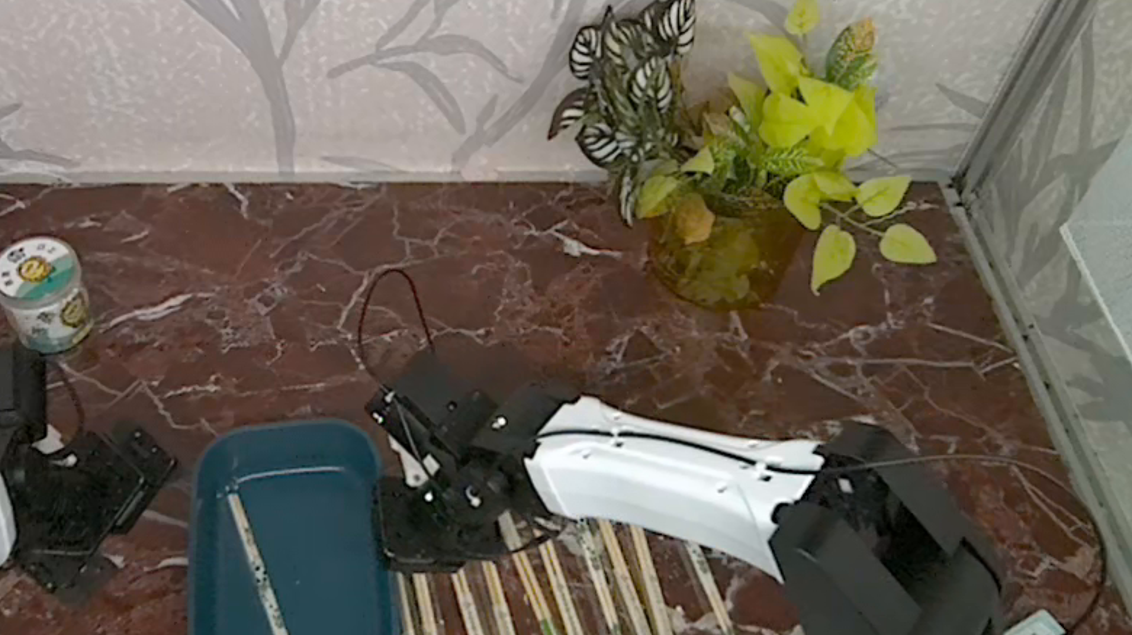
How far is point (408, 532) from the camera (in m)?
0.812
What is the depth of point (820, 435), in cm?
102.3
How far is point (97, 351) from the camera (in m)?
1.088
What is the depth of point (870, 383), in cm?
105.6
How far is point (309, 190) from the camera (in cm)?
123.0
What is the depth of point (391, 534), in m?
0.806
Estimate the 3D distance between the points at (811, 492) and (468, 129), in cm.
75.1
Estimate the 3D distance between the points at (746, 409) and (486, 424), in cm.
43.8
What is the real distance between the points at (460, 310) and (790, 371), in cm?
33.7
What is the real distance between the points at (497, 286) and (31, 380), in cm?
53.4
